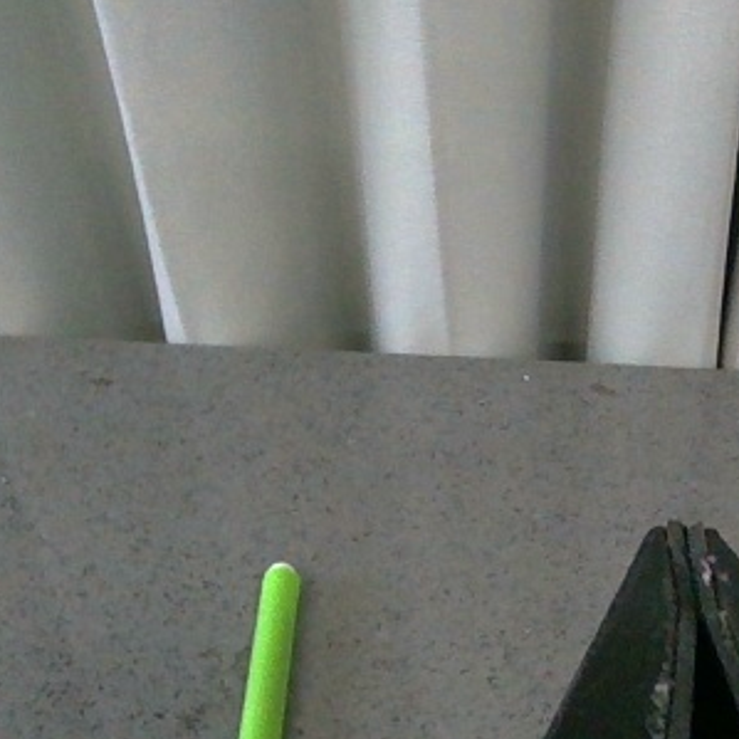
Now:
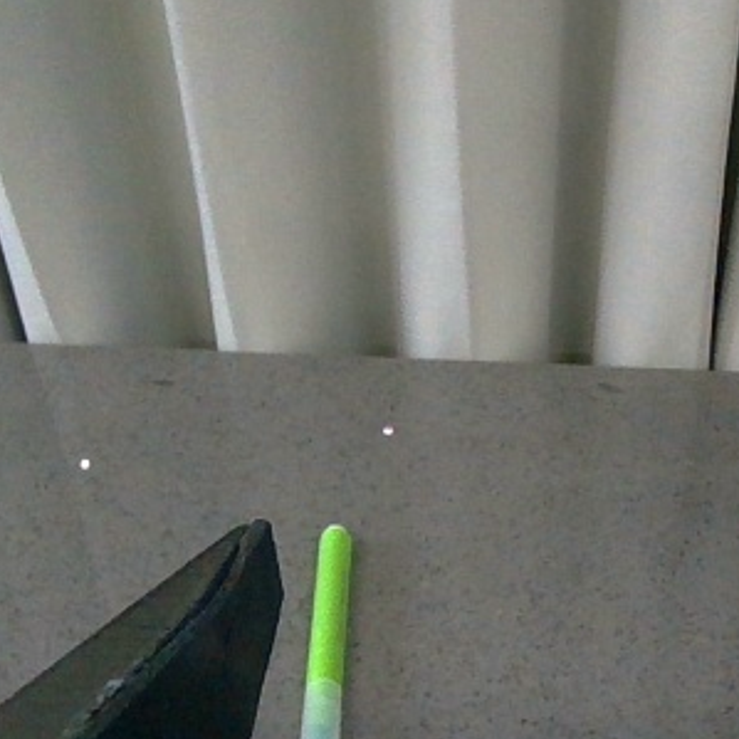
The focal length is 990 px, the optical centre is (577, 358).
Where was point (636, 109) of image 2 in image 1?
[635, 75]
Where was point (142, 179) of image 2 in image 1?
[74, 151]
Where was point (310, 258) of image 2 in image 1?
[266, 241]
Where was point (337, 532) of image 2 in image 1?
[282, 572]
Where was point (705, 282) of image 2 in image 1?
[713, 272]
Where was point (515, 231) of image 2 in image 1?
[497, 213]
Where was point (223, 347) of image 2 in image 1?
[172, 339]
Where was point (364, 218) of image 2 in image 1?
[327, 196]
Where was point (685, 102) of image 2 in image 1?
[693, 67]
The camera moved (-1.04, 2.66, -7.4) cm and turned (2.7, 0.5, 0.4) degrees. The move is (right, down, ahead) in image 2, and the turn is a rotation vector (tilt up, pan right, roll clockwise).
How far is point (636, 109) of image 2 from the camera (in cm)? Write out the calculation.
Match in image 1: (635, 75)
Lens distortion: small
With the camera's turn undone = (635, 75) rotated by (-2.7, -0.5, -0.4) degrees = (624, 125)
Parallax in y = 125 − 109 = 16 px
Pixels from centre = 125 − 358 = -233 px
Depth = (focal length × move down − pixels from centre × move ahead) / parallax = (990 × 2.66 − (-233) × (-7.4)) / 16 = (2633.4 − 1724.2) / 16 = 909.2 / 16 = 56.8 cm
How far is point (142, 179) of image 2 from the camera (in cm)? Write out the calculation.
Match in image 1: (74, 151)
Lens distortion: small
With the camera's turn undone = (74, 151) rotated by (-2.7, -0.5, -0.4) degrees = (66, 202)
Parallax in x = 66 − 142 = -76 px
Pixels from centre = 66 − 577 = -511 px
Depth = (focal length × move right − pixels from centre × move ahead) / parallax = (990 × (-1.04) − (-511) × (-7.4)) / (-76) = (-1029.6 − 3781.4) / (-76) = -4811 / (-76) = 63.3 cm
